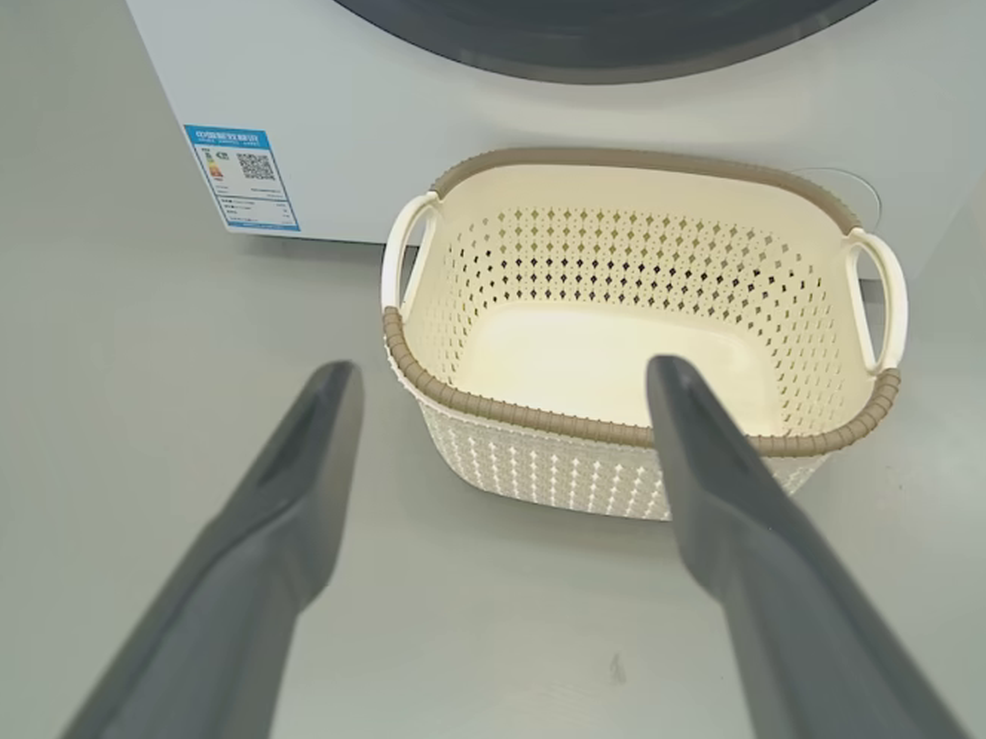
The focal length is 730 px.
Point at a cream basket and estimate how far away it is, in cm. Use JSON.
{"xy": [609, 260], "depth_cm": 56.0}
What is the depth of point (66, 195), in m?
0.69
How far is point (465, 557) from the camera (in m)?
0.46
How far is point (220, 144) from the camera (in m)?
0.54
